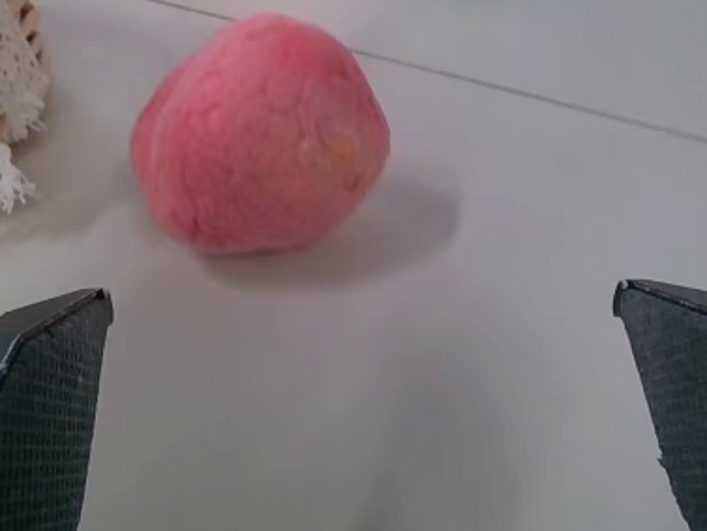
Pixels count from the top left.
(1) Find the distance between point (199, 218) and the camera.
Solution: Depth: 18.5 cm.
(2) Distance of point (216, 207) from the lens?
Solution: Close to 18.3 cm.
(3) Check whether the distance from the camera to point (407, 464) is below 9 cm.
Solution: no
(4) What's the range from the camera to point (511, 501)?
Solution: Roughly 15.1 cm.
